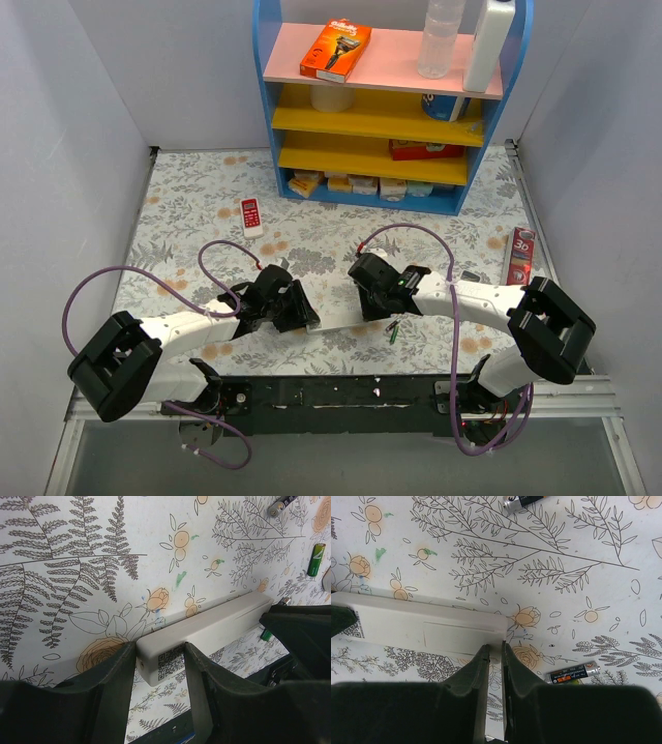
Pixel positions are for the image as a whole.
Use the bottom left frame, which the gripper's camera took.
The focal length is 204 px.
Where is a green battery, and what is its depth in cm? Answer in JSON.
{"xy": [316, 560], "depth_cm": 26.0}
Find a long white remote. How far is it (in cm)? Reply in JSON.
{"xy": [217, 623], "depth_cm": 16.4}
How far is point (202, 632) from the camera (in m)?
0.157
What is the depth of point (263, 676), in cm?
36.7
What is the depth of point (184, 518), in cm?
13.0
